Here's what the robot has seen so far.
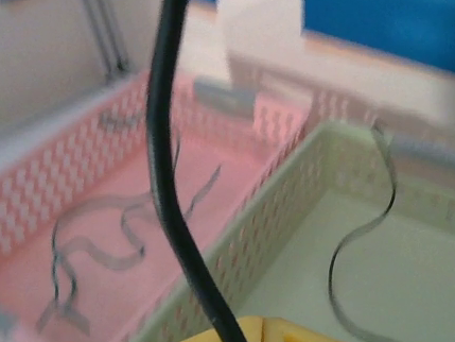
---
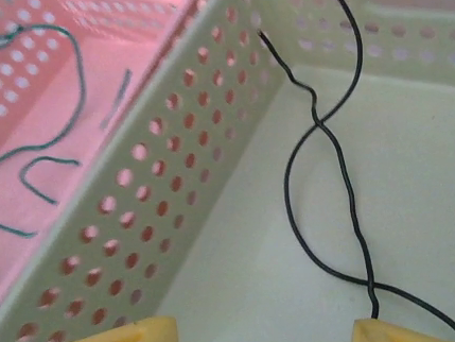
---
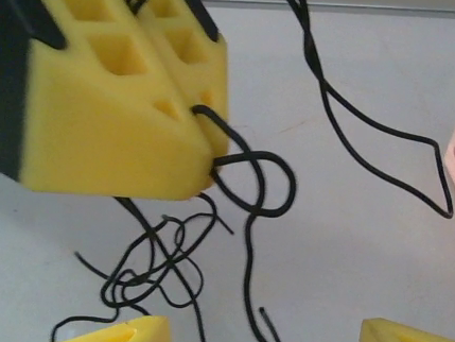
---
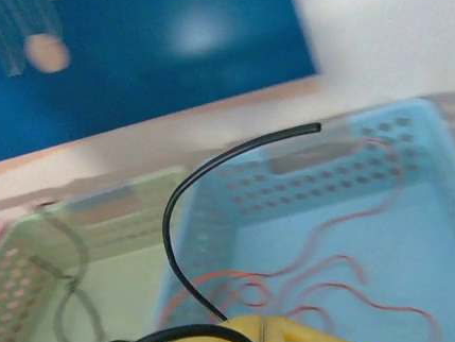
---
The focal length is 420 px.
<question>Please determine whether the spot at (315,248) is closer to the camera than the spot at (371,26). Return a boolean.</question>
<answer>False</answer>
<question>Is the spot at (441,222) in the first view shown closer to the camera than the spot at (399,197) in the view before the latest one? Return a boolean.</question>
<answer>False</answer>
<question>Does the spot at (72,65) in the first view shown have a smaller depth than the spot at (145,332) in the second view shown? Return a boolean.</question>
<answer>False</answer>
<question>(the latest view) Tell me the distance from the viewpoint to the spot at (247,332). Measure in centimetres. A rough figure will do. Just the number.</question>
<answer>8</answer>
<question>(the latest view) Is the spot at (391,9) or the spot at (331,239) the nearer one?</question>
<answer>spot at (391,9)</answer>
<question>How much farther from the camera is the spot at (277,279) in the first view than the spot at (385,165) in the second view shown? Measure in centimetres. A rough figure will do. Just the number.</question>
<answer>13</answer>
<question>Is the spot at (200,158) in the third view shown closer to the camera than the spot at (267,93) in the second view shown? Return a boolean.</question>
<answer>True</answer>
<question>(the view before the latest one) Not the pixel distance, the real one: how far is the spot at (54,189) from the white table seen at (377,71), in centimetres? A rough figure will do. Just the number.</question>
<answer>34</answer>
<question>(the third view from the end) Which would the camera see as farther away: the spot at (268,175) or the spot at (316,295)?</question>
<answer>spot at (268,175)</answer>
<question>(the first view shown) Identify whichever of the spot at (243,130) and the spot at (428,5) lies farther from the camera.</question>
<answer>spot at (243,130)</answer>
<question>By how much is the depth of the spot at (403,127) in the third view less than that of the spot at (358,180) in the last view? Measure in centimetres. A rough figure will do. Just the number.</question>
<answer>5</answer>
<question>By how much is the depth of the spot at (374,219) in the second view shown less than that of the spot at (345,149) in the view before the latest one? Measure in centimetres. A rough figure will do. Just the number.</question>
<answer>10</answer>
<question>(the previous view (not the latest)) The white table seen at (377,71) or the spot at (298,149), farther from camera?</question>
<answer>white table seen at (377,71)</answer>
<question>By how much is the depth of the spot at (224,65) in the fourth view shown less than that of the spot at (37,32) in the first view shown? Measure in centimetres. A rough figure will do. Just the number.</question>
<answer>29</answer>
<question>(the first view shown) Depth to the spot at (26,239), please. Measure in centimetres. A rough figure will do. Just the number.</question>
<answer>41</answer>
